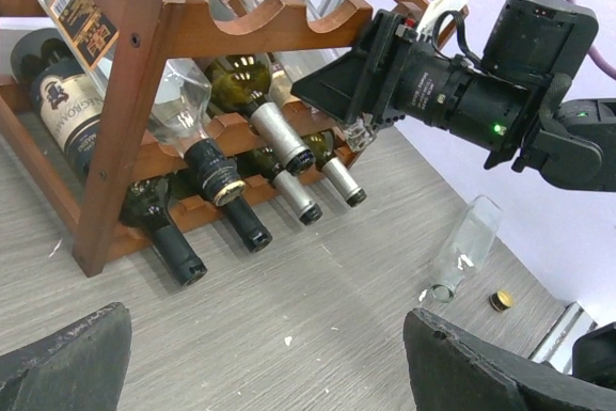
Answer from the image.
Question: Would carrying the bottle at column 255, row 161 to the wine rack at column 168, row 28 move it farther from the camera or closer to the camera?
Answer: Closer

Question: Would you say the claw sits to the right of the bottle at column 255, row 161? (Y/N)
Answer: Y

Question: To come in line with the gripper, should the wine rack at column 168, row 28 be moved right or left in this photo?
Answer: Right

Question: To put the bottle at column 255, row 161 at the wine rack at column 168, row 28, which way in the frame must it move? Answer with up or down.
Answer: Up

